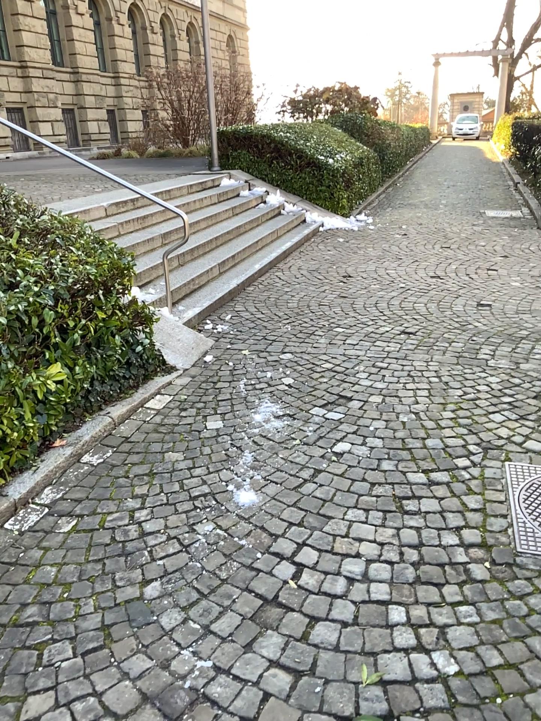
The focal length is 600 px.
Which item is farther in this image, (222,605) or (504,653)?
(222,605)

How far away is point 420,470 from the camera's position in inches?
116

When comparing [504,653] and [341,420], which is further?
[341,420]

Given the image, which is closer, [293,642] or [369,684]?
[369,684]

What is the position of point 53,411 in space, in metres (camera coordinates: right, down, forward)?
(-1.16, 0.32, 3.20)

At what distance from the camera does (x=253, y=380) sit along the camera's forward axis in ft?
13.5

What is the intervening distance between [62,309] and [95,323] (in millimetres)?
258

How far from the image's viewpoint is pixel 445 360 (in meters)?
4.28

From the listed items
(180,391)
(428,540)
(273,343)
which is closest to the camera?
(428,540)

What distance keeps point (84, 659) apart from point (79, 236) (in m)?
2.79

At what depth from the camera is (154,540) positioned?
252 cm

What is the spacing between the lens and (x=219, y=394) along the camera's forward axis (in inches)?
154

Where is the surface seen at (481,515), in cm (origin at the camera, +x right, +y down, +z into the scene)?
(92, 71, 259)

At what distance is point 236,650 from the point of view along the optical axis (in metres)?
1.96

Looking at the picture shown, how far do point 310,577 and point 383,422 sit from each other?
136 cm

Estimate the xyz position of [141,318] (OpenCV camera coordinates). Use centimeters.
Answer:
(-88, -23, 407)

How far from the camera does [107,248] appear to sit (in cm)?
401

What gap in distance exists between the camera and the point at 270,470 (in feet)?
9.84

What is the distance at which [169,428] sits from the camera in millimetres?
3494

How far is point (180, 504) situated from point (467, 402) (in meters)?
1.87

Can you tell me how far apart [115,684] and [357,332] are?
3495 mm

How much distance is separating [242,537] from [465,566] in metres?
0.89

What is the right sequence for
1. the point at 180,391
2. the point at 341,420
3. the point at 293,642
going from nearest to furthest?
1. the point at 293,642
2. the point at 341,420
3. the point at 180,391
